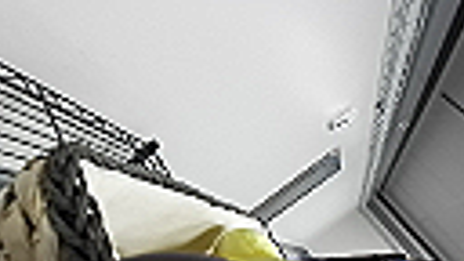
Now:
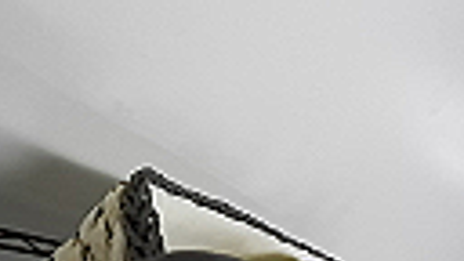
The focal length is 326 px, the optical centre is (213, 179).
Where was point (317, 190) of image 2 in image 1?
[171, 40]
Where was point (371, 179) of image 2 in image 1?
[216, 39]
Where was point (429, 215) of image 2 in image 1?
[271, 94]
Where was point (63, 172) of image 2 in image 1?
out of view
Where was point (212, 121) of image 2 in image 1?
out of view
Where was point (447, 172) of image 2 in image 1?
[278, 48]
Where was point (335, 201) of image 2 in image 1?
[188, 57]
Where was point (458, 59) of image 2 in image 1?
out of view
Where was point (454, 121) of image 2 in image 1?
out of view
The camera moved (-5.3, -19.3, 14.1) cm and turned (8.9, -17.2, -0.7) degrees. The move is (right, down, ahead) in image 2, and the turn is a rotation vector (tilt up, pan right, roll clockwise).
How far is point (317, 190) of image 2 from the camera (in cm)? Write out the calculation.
In image 1: (171, 40)
Lens distortion: small
Corrected for the turn = (171, 40) rotated by (-8.9, 17.2, 0.7) degrees = (271, 96)
Shift in y = 96 - 190 = -94 px
Pixels from centre = 96 - 179 = -83 px
Depth = (focal length · move down - pixels from centre · move ahead) / shift = (326 · (-19.3) - (-83) · 14.1) / (-94) = (-6291.8 - (-1170.3)) / (-94) = -5121.5 / (-94) = 54.5 cm
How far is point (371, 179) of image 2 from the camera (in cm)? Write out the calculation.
In image 1: (216, 39)
Lens distortion: small
Corrected for the turn = (216, 39) rotated by (-8.9, 17.2, 0.7) degrees = (316, 91)
Shift in y = 91 - 179 = -88 px
Pixels from centre = 91 - 179 = -88 px
Depth = (focal length · move down - pixels from centre · move ahead) / shift = (326 · (-19.3) - (-88) · 14.1) / (-88) = (-6291.8 - (-1240.8)) / (-88) = -5051 / (-88) = 57.4 cm
